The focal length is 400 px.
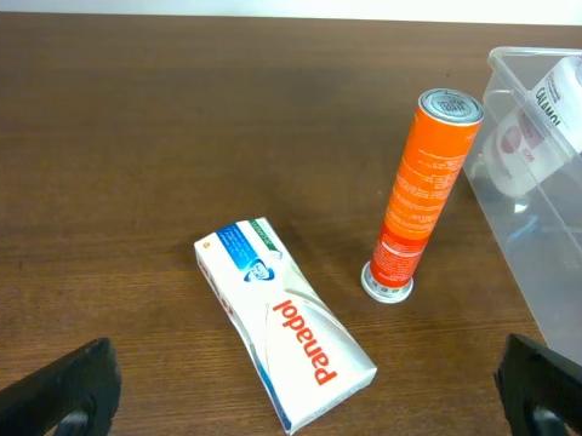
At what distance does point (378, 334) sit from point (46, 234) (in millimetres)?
238

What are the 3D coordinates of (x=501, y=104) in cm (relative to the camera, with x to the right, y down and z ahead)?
(15.8, -8.5, 28.6)

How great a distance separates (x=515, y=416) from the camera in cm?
8.6

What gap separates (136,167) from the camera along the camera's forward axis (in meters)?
0.335

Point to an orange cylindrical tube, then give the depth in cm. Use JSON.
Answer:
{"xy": [421, 195], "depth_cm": 18.5}

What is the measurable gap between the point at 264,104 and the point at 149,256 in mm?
207

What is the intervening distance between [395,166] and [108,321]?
25.4 centimetres

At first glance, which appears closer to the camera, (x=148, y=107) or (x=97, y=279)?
(x=97, y=279)

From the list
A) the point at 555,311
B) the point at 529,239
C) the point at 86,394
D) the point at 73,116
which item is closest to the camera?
the point at 86,394

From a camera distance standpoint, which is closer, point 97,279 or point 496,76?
point 97,279

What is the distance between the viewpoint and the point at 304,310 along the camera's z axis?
213mm

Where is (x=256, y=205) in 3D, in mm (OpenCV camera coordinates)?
(-27, -10, 310)

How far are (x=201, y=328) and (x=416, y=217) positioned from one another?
14.2 cm

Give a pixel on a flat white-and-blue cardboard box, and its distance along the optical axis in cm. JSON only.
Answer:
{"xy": [289, 327], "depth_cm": 20.7}

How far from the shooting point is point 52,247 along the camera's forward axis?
10.91 inches

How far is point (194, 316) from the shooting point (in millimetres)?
245

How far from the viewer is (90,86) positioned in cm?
41.8

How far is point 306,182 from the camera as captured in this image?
1.085ft

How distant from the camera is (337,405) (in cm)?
21.1
